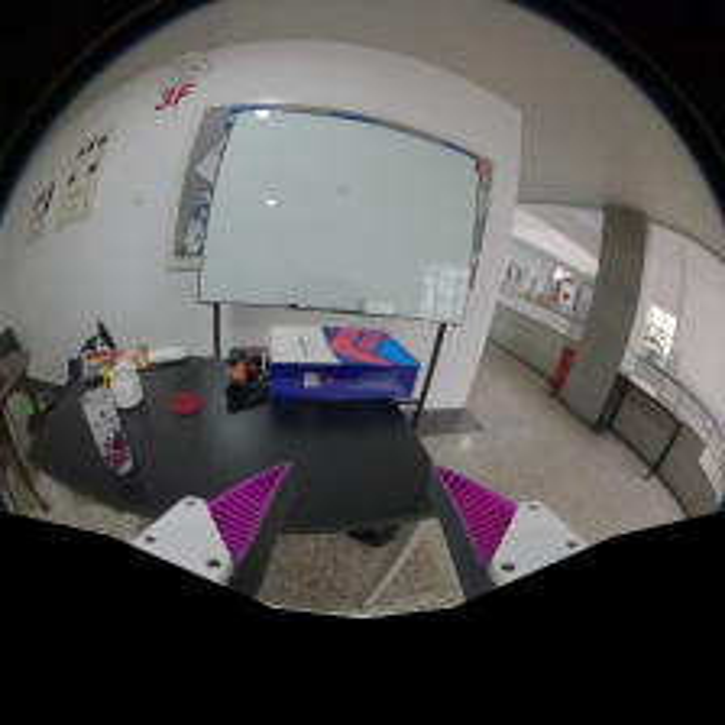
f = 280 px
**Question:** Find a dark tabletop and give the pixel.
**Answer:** 292,454

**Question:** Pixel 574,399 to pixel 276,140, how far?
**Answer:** 3.758 meters.

